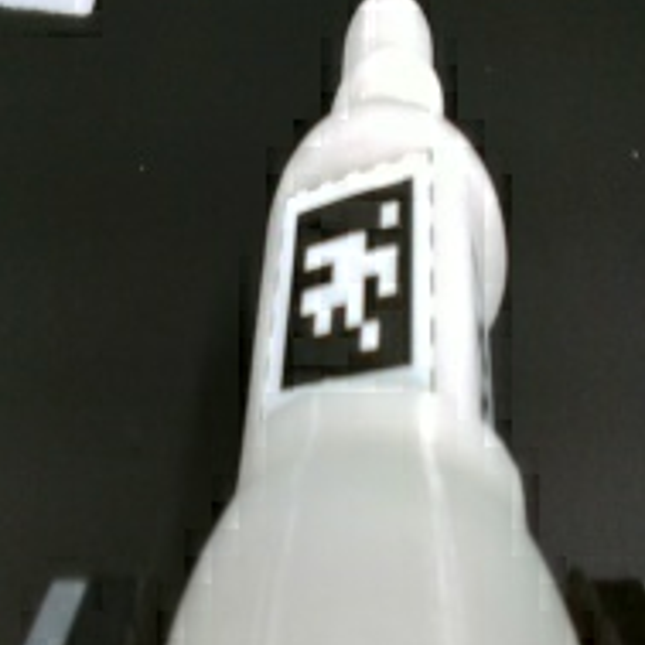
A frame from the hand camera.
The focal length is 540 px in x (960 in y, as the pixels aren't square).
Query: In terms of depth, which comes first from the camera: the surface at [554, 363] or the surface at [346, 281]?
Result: surface at [346, 281]
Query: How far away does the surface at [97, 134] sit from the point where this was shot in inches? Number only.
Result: 5.6
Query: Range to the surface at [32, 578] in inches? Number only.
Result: 4.4
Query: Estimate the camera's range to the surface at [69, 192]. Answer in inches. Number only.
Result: 5.4
